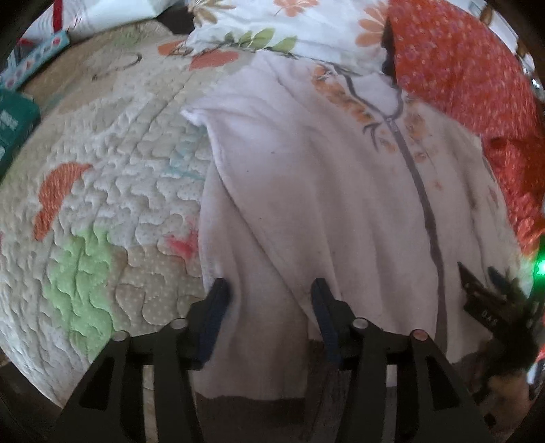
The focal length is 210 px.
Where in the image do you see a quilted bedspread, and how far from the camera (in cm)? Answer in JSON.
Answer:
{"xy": [102, 204], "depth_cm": 13.6}

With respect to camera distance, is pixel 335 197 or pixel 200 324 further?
pixel 335 197

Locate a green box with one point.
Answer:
(14, 130)

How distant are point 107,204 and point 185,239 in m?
0.083

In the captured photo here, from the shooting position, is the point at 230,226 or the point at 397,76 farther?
the point at 397,76

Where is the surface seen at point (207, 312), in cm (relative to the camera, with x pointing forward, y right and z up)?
(8.4, -2.7, -3.7)

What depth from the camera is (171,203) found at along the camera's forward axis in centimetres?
15.2

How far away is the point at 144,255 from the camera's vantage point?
0.127 metres

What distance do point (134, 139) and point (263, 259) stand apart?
185 millimetres

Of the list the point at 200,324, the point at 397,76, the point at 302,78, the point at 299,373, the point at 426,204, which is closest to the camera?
the point at 200,324

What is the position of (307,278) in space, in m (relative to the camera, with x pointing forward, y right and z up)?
(0.132, 0.024, -0.033)

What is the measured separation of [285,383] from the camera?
10.0cm

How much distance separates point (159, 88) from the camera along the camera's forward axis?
0.213 meters

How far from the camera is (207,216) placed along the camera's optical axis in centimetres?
14.3

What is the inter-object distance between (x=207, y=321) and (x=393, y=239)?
0.161m

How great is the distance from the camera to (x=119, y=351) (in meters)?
0.053

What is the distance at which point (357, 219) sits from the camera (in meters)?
0.160

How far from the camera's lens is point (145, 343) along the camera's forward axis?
0.207 feet

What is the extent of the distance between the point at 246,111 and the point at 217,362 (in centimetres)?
22.1
